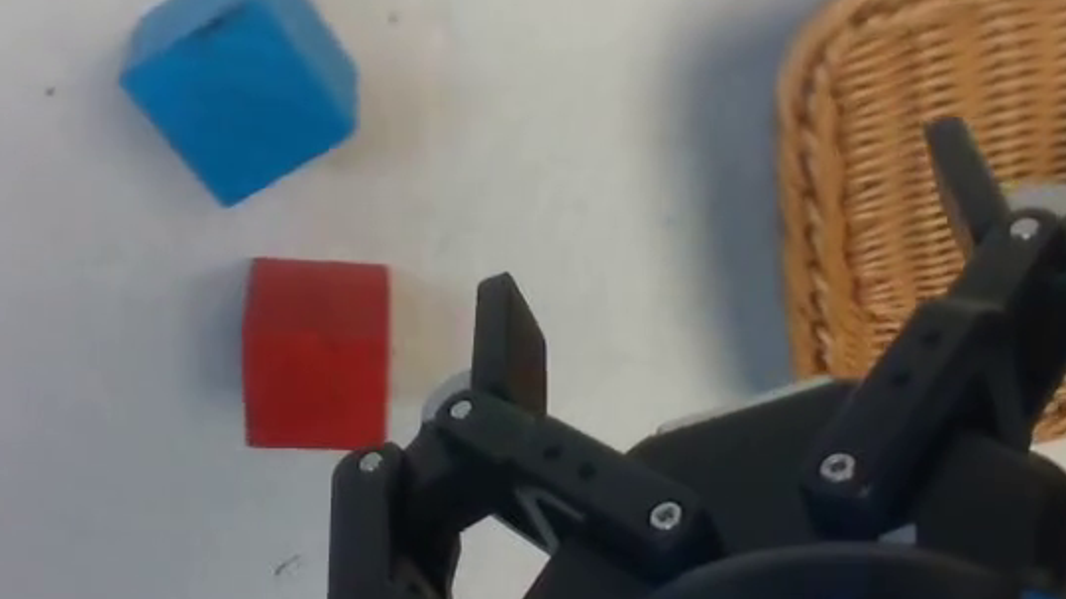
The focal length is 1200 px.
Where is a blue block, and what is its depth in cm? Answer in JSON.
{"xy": [236, 68], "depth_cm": 34.5}
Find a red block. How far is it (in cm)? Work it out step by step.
Pixel: (316, 320)
Edges: (313, 446), (318, 262)
Size in the image = sqrt((318 - 313)**2 + (446 - 262)**2) = 184 px
Physical size ~ 6.7 cm
Depth = focal length * physical size / size in the image = 1200 * 6.7 / 184 = 43.7 cm
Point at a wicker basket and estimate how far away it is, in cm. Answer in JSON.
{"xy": [1011, 34], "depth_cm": 40.4}
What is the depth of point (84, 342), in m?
0.45
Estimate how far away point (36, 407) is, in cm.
46.2
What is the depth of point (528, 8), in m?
0.40
